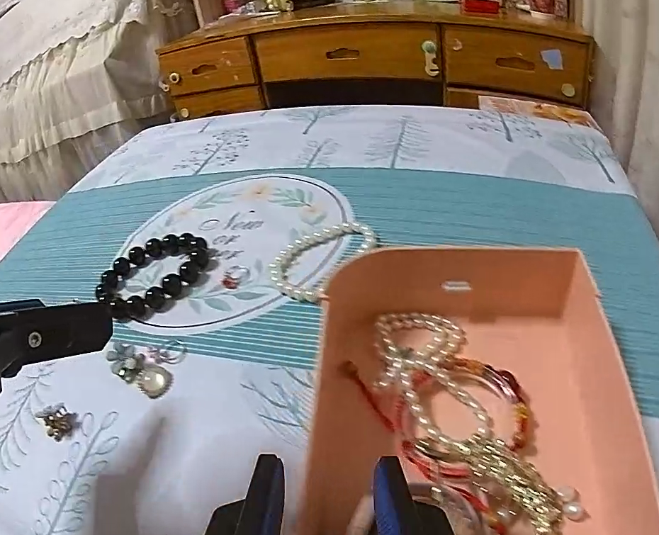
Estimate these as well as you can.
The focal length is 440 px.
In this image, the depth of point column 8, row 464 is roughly 7.9 in.
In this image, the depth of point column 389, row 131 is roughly 18.5 in.
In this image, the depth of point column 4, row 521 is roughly 6.7 in.
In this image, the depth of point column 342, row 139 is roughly 18.3 in.
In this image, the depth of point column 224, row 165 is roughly 18.2 in.
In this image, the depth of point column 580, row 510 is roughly 5.5 in.
